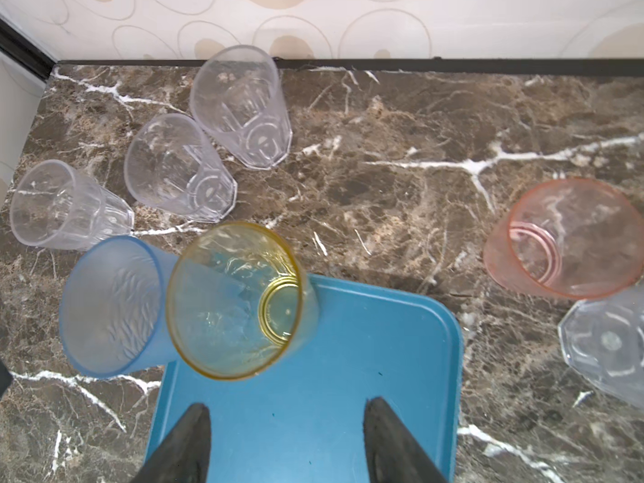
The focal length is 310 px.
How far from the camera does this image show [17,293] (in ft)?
1.189

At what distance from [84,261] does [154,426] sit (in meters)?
0.187

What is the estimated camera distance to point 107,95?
1.327ft

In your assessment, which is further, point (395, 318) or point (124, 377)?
point (124, 377)

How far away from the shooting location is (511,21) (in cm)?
31.8

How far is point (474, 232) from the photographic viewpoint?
0.298 metres

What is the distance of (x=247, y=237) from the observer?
0.598ft

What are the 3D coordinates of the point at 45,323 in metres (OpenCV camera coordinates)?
(-0.349, 0.097, 0.346)

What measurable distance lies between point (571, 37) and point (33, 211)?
0.568 m

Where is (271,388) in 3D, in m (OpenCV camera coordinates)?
(-0.049, 0.131, 0.288)

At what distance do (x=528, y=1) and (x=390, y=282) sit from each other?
10.56 inches

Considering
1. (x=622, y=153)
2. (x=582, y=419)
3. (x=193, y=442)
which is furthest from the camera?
(x=622, y=153)

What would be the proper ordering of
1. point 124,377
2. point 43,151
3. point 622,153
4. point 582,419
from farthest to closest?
point 43,151 > point 124,377 > point 622,153 > point 582,419

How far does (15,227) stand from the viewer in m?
0.275

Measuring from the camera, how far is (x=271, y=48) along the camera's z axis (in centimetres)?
38.3

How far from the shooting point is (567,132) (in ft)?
1.001

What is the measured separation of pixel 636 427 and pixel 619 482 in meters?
0.039

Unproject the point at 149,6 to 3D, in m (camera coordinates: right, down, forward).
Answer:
(-0.210, -0.267, 0.349)

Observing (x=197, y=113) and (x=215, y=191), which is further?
(x=215, y=191)

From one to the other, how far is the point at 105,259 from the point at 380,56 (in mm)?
351

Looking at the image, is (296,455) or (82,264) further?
(296,455)

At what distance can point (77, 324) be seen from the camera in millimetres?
187

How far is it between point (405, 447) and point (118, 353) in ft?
0.629
